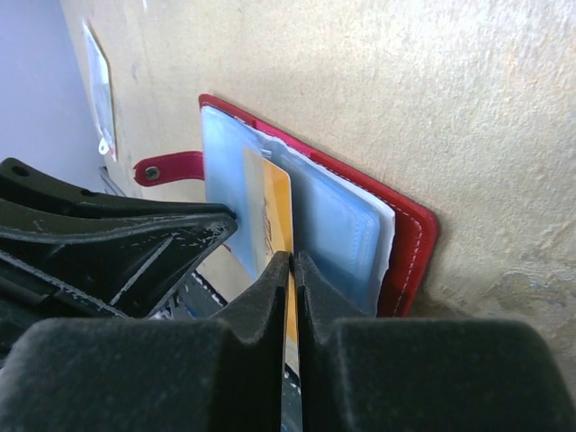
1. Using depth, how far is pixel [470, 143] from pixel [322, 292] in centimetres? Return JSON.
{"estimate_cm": 5.5}
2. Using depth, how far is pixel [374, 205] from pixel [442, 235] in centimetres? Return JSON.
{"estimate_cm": 2.3}
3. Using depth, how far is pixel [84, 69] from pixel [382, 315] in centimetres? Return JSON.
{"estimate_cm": 59.9}
